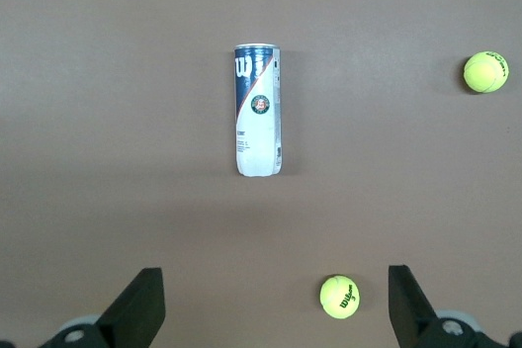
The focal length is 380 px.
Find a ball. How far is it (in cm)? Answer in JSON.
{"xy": [340, 297], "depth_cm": 63.2}
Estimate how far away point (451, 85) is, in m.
0.657
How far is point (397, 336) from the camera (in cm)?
14.5
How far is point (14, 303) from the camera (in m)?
0.709
